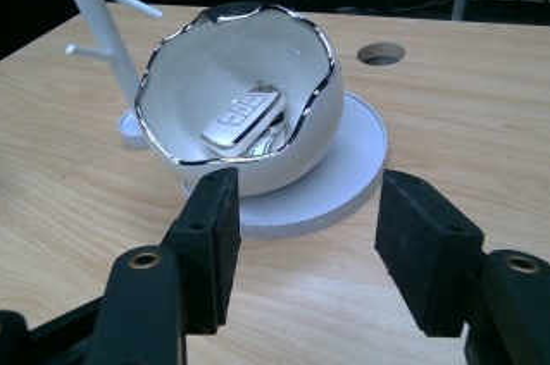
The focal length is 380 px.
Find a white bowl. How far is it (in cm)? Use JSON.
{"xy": [247, 43], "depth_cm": 28.5}
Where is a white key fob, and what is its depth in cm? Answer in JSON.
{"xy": [235, 129], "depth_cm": 27.9}
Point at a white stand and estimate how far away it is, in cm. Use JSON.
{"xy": [123, 68], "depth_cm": 31.6}
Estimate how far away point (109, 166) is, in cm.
34.4
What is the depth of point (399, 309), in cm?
21.1
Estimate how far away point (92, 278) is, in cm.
26.2
